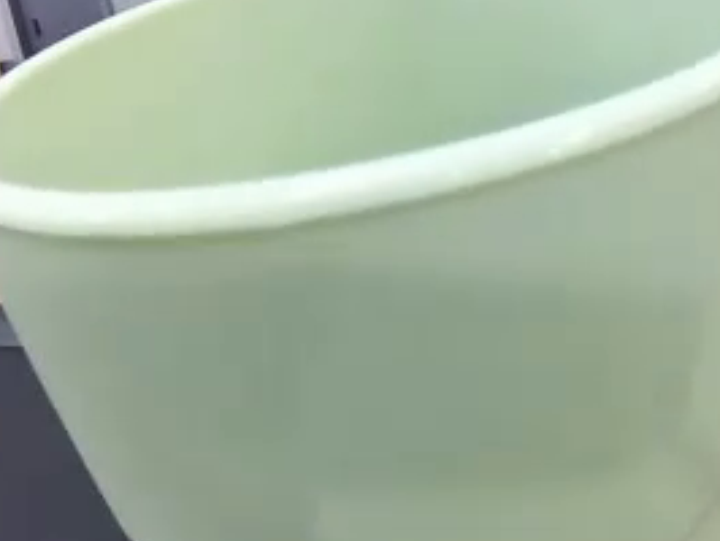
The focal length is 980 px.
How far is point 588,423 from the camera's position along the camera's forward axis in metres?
0.067

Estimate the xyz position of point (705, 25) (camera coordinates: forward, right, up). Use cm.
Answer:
(10.0, 3.7, 2.7)

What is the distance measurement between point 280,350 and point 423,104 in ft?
0.235

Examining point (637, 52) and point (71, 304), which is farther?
point (637, 52)

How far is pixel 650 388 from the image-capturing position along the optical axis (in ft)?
0.219

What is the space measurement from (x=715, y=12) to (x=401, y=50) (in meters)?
0.042

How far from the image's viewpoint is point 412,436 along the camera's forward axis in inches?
2.58

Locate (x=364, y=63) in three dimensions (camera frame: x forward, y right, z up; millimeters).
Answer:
(125, 0, 27)

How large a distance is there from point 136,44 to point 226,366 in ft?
0.192

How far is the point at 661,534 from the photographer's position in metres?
0.077

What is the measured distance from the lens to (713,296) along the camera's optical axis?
66 millimetres

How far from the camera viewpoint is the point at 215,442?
6.9 centimetres

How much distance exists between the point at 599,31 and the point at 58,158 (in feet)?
0.211

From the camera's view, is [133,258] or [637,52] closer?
[133,258]

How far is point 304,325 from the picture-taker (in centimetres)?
6.1

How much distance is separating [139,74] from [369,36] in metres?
0.031

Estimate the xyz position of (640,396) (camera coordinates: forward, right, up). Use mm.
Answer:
(67, 20, -9)

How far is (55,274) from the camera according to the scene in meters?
0.064

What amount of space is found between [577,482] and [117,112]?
6.7 centimetres

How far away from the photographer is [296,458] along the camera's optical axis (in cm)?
6.8
